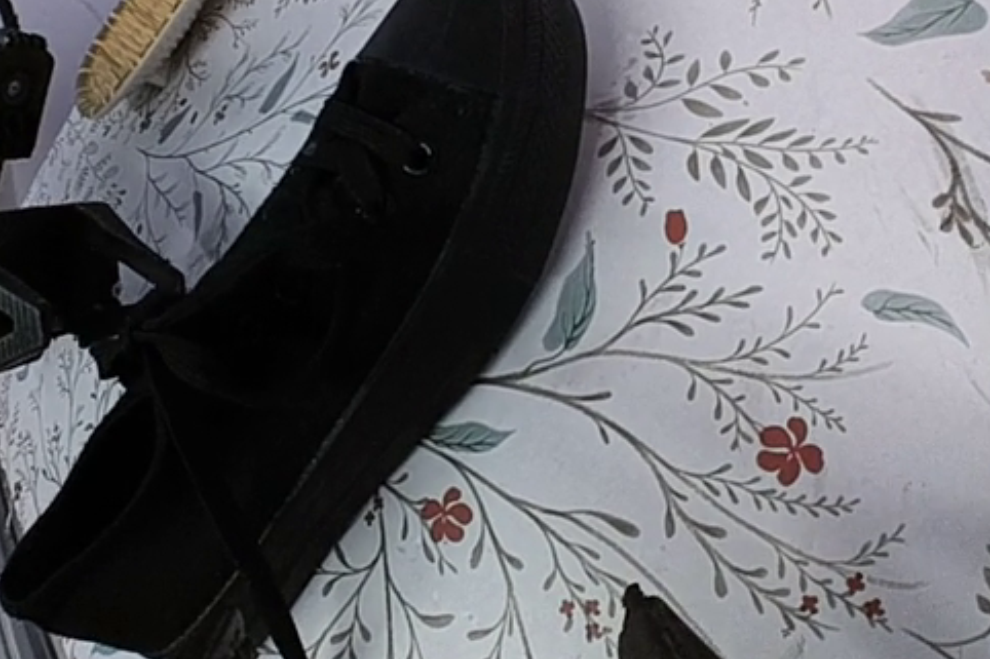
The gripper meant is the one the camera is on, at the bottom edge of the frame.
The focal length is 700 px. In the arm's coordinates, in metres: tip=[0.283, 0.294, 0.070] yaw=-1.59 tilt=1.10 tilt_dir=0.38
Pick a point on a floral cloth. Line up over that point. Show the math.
Floral cloth: pixel (783, 401)
Going straight down, the gripper lands at: (613, 630)
Offset right in the picture ≈ 0.045 m
Offset up in the picture ≈ 0.041 m
Picture right, in the arm's axes = (cos(yaw), sin(yaw)) = (cos(-1.59), sin(-1.59)) = (-0.019, -1.000)
Picture up, in the arm's axes = (-sin(yaw), cos(yaw)) = (1.000, -0.019)
Move = offset right · picture right + offset up · picture up = 0.045 · (-0.019, -1.000) + 0.041 · (1.000, -0.019) = (0.040, -0.046) m
Goal = tip + move = (0.283, 0.294) + (0.040, -0.046) = (0.323, 0.248) m
Distance to move = √(0.040² + (-0.046)²) = 0.061 m
Lined up before moving (within 0.02 m)? 0.061 ≥ 0.02, so no
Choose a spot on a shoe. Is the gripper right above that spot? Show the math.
Shoe: pixel (286, 384)
Going straight down, the gripper lands at: (613, 630)
Offset right in the picture ≈ -0.068 m
Offset up in the picture ≈ 0.066 m
Picture right, in the arm's axes = (cos(yaw), sin(yaw)) = (cos(-1.59), sin(-1.59)) = (-0.019, -1.000)
Picture up, in the arm's axes = (-sin(yaw), cos(yaw)) = (1.000, -0.019)
Move = offset right · picture right + offset up · picture up = -0.068 · (-0.019, -1.000) + 0.066 · (1.000, -0.019) = (0.067, 0.067) m
Goal = tip + move = (0.283, 0.294) + (0.067, 0.067) = (0.350, 0.361) m
Distance to move = √(0.067² + 0.067²) = 0.095 m
Lined up (within 0.02 m)? 0.095 ≥ 0.02, so no
